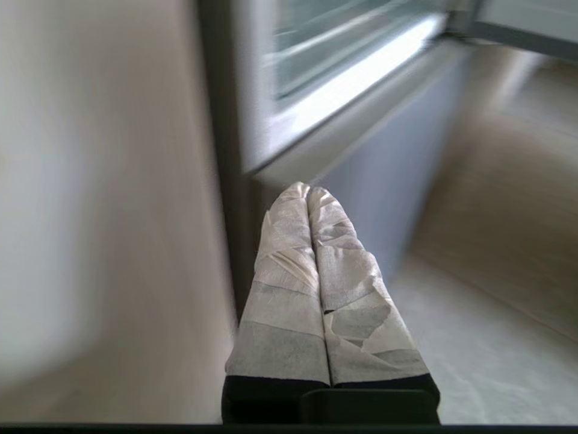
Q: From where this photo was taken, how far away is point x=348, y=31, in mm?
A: 491
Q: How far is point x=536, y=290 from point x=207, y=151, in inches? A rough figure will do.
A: 52
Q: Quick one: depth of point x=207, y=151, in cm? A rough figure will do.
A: 41
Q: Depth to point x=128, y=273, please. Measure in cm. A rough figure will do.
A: 39
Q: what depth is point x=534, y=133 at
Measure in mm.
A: 1978
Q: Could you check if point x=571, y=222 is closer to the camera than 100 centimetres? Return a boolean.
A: False
